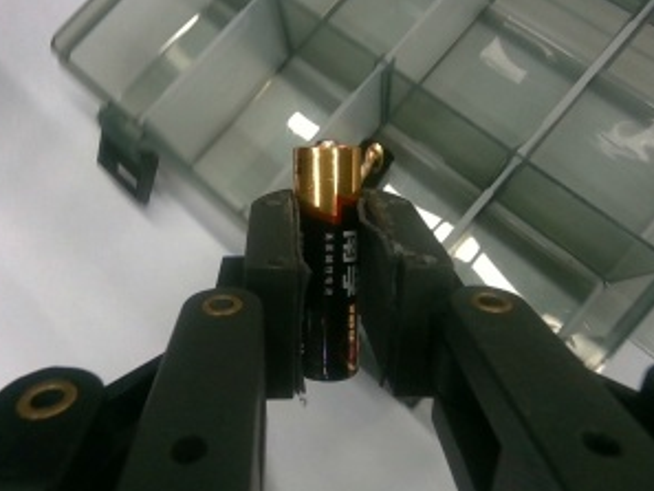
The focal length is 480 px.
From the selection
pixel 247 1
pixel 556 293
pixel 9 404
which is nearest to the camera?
pixel 9 404

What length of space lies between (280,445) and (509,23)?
0.177 metres

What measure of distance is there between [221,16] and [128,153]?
7.9 centimetres

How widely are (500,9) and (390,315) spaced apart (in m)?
0.160

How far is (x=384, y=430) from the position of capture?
16.2cm

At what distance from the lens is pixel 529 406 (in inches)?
2.08

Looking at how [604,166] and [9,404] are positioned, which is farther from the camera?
[604,166]

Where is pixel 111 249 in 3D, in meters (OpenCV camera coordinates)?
(-0.086, 0.002, 0.184)

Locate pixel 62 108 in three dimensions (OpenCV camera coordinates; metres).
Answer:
(-0.115, -0.059, 0.199)

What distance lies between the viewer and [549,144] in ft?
0.578

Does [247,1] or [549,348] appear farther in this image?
[247,1]

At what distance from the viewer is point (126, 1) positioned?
0.543 ft

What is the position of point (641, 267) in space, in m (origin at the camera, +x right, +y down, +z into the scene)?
(0.086, 0.006, 0.137)

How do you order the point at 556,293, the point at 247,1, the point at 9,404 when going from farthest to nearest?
the point at 247,1, the point at 556,293, the point at 9,404

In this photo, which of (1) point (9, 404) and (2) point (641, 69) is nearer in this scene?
(1) point (9, 404)

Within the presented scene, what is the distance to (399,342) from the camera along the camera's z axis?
7.7 centimetres

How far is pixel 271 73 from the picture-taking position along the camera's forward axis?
19.0 cm

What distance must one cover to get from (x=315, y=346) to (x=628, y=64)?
0.163 metres

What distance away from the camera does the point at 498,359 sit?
60mm

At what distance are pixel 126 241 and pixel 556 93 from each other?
171 millimetres

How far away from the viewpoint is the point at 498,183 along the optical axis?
13.2cm

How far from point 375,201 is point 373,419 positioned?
98 mm

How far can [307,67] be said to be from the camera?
190 millimetres
